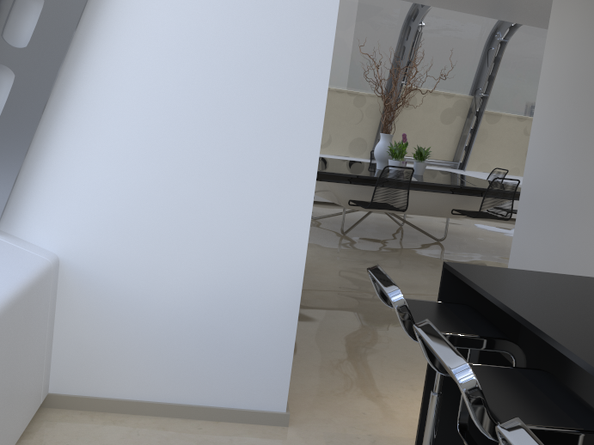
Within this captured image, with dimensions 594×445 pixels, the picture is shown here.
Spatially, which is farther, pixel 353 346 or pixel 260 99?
pixel 353 346

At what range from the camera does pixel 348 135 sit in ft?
38.4

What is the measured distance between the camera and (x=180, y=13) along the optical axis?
9.68ft

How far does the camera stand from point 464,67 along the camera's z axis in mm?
11811

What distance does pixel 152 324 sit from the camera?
3.13m

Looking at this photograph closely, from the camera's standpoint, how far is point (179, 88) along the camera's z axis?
2.99 metres

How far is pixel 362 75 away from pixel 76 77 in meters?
8.79

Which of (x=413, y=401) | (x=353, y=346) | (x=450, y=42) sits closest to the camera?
(x=413, y=401)

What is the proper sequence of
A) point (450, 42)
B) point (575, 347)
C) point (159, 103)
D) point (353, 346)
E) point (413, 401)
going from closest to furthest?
point (575, 347)
point (159, 103)
point (413, 401)
point (353, 346)
point (450, 42)

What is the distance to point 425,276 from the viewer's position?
22.6ft

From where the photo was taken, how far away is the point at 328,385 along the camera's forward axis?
3.79m

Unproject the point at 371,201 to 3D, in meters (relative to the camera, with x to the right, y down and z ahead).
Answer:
(0.75, -0.21, 7.64)

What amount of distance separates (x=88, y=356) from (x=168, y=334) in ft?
1.08

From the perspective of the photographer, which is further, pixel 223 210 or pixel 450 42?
pixel 450 42

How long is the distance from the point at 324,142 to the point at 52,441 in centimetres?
914

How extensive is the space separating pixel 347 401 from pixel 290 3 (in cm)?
183

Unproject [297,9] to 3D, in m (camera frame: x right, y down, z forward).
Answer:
(0.00, -0.83, 2.98)

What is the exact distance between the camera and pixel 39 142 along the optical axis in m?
2.99

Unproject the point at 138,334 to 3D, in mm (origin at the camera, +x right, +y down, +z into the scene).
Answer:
(-645, 458, 3132)

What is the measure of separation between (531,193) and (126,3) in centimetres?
409

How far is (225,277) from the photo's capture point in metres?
3.12

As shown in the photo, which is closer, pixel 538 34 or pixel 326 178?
pixel 326 178

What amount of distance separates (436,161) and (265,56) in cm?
958
